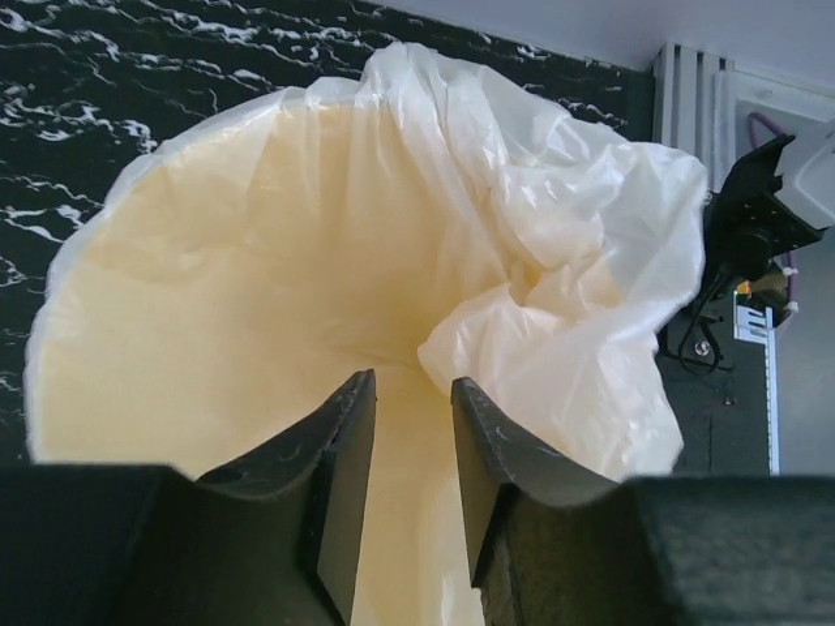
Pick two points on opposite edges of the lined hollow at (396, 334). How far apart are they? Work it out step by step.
True span ≈ 24.4 cm
Endpoints: (103, 207), (677, 457)
Span in the image = sqrt((677 - 103)^2 + (457 - 207)^2) = 626 px
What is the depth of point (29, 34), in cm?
52.2
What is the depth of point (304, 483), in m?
0.067
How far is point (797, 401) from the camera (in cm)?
48.9
